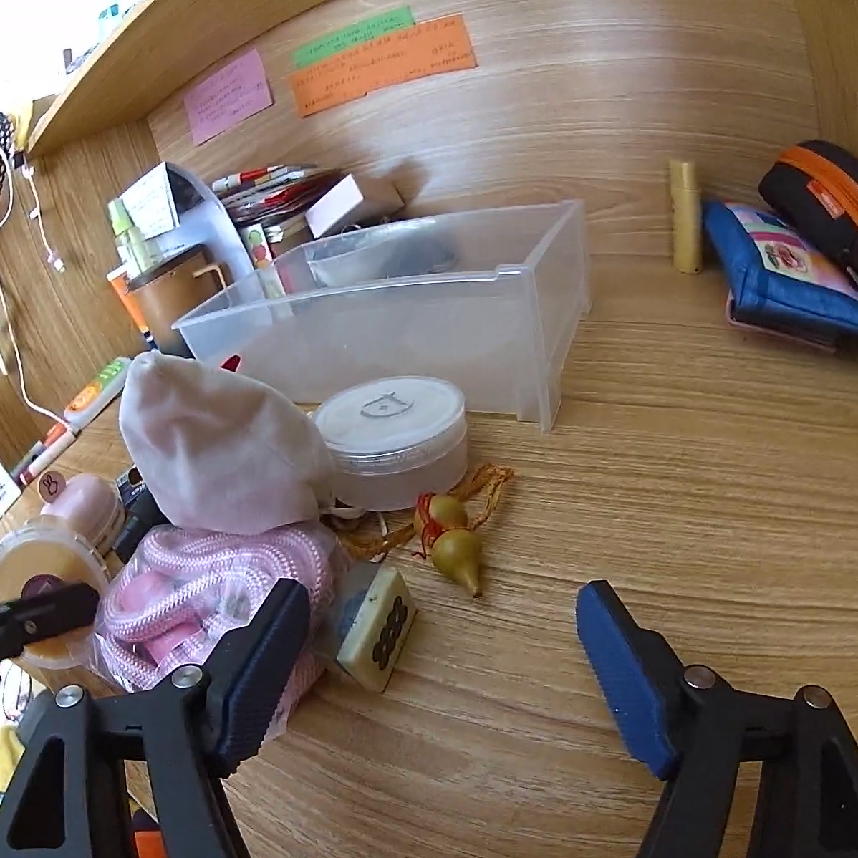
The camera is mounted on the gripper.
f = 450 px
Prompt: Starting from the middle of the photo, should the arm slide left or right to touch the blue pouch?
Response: Right.

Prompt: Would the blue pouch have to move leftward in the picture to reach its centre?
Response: Yes.

